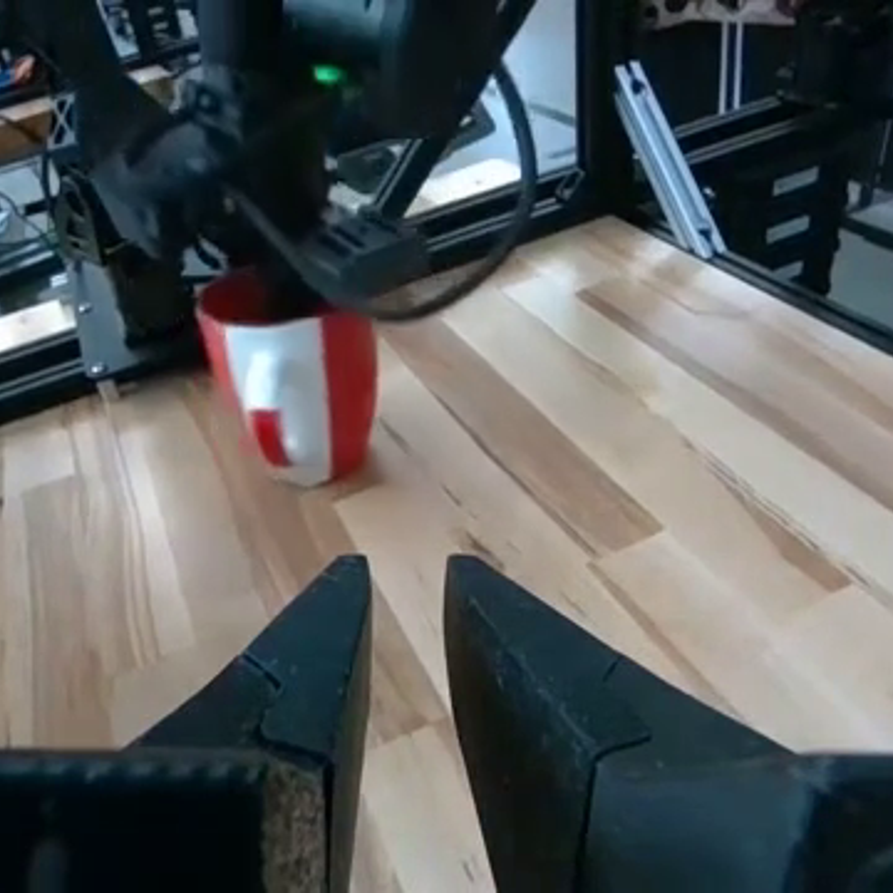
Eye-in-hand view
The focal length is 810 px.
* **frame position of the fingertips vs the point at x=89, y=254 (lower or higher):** lower
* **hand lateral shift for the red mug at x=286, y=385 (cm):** left by 3.9
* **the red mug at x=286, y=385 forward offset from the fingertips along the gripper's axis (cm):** 28.4
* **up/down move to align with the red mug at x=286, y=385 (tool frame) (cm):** down by 4.8
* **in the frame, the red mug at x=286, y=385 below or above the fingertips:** above
